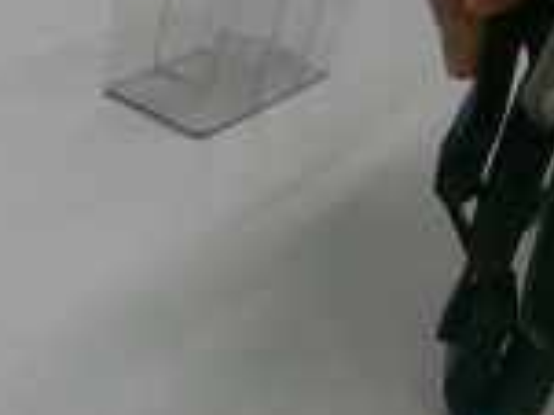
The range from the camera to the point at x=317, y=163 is 0.36 metres.
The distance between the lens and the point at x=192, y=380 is 0.23 metres.
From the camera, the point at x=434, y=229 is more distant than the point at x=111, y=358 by 0.11 metres.
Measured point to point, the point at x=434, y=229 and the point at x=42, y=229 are 0.16 metres apart.
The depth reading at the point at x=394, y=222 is 0.34 metres.
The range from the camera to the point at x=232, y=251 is 0.29 metres.
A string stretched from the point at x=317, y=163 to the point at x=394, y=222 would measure 0.05 metres.
